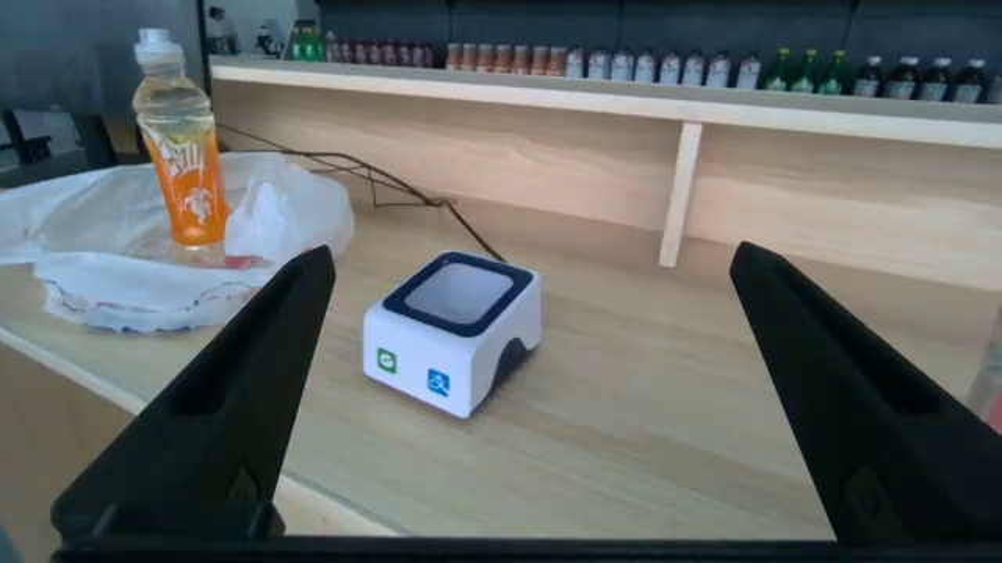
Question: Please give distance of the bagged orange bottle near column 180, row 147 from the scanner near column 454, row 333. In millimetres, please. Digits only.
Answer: 386

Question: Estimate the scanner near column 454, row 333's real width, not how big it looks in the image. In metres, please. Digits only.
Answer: 0.11

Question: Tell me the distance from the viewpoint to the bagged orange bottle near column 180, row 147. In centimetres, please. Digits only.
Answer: 51

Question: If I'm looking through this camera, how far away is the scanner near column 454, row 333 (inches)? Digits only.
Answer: 13

